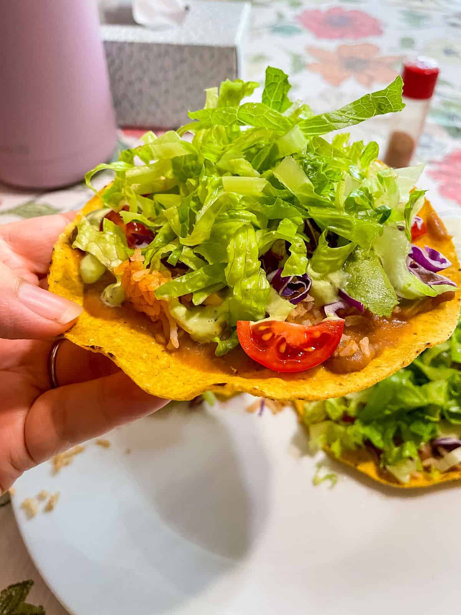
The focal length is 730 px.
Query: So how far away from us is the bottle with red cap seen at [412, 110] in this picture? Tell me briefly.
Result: About 42.9 cm.
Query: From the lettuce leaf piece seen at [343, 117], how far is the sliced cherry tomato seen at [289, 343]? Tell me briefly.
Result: roughly 7.6 cm
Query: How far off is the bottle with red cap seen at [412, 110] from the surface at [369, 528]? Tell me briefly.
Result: Straight line: 25.2 cm.
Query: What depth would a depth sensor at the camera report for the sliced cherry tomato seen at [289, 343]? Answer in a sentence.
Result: Its depth is about 22.7 cm.
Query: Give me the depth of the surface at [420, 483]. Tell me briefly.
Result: Maybe 29.9 cm.
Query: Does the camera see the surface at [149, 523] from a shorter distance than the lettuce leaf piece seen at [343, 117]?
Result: no
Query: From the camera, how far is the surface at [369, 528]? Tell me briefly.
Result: Depth: 28.8 cm.
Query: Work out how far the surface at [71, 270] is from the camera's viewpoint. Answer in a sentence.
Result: That's 26.2 cm.
